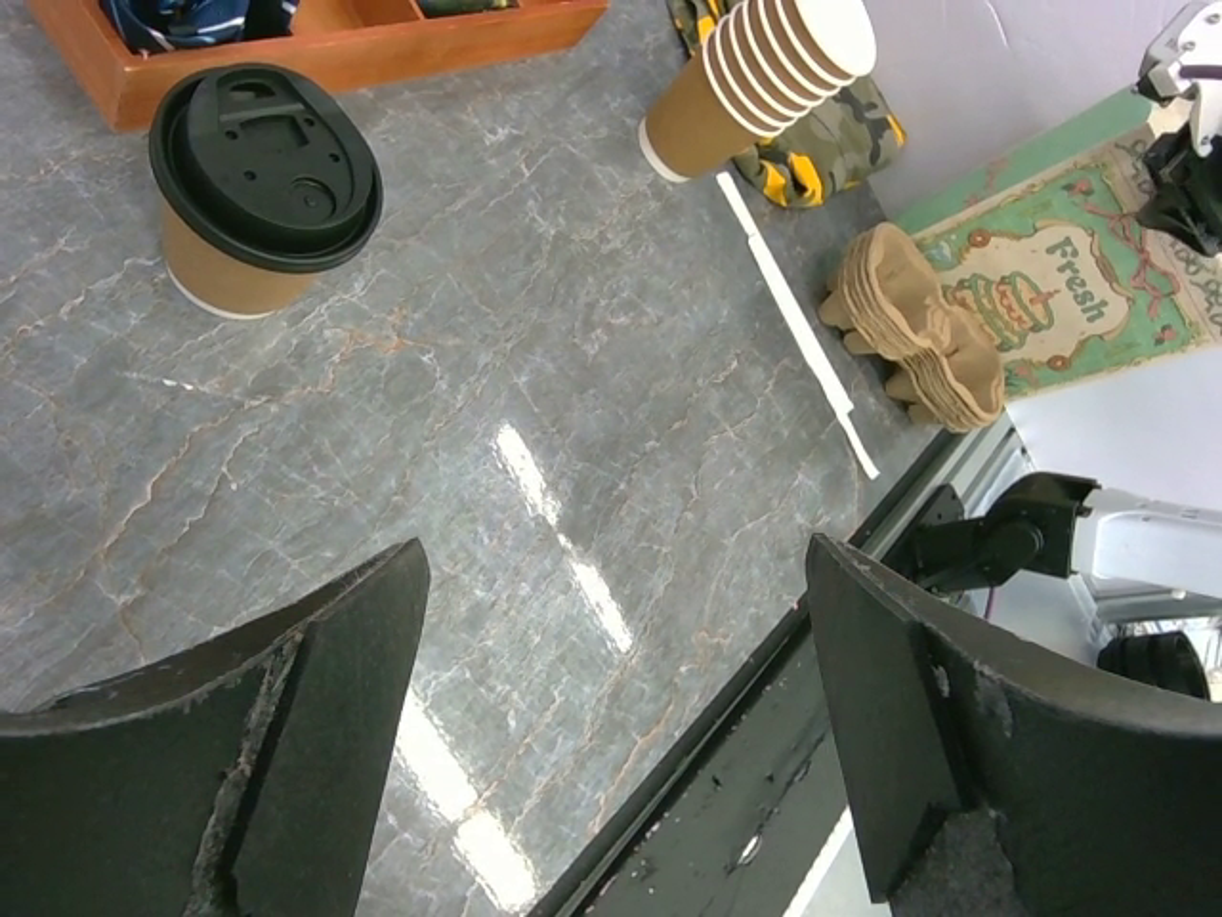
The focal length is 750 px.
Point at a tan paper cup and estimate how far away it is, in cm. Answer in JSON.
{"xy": [690, 132], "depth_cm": 56.2}
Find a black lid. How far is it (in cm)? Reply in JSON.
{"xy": [264, 167], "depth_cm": 29.3}
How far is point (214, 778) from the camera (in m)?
0.073
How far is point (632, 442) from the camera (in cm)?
51.4
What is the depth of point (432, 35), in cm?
44.0
